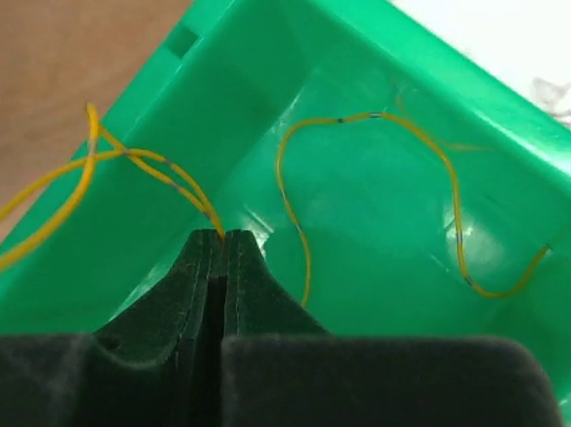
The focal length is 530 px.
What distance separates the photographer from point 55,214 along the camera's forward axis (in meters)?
0.14

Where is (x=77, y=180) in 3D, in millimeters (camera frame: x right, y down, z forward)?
(-59, -9, 145)

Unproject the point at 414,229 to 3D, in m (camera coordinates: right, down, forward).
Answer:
(0.045, 0.005, 0.188)

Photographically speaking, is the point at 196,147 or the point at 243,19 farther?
the point at 196,147

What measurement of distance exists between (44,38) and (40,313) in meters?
0.14

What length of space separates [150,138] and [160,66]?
0.02 meters

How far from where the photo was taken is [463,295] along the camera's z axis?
0.600 ft

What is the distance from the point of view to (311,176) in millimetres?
198

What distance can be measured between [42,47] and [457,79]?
19.5 cm

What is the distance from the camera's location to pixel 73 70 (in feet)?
0.74

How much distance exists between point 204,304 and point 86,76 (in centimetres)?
17.0

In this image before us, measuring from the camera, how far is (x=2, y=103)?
236mm

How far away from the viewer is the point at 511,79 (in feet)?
0.62

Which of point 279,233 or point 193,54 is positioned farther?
point 279,233

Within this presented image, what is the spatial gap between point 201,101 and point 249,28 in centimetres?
2.6

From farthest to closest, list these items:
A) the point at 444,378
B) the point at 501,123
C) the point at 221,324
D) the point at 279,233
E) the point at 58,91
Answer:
the point at 58,91 → the point at 279,233 → the point at 501,123 → the point at 221,324 → the point at 444,378

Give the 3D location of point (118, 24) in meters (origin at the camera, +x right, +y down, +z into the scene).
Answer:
(-0.073, -0.083, 0.222)

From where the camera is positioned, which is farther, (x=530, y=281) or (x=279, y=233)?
(x=279, y=233)

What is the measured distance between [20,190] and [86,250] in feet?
0.28

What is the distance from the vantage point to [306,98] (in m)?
0.20

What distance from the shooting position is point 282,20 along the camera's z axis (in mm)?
158

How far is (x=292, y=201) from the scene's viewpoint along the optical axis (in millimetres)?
199

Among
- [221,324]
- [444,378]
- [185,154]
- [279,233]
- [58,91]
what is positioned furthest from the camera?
[58,91]
